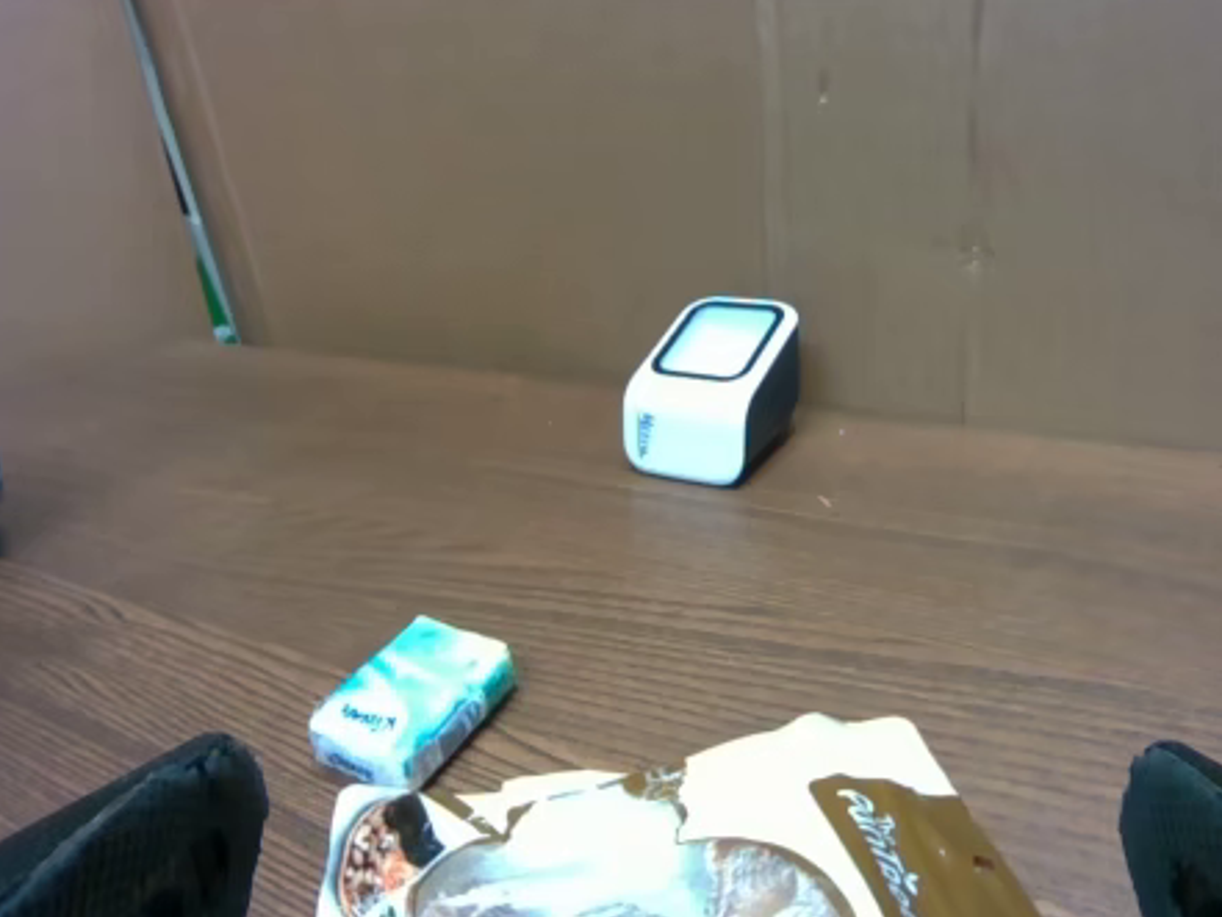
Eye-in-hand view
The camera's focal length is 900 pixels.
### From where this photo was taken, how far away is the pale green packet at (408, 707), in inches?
14.1in.

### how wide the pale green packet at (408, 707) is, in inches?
3.0in.

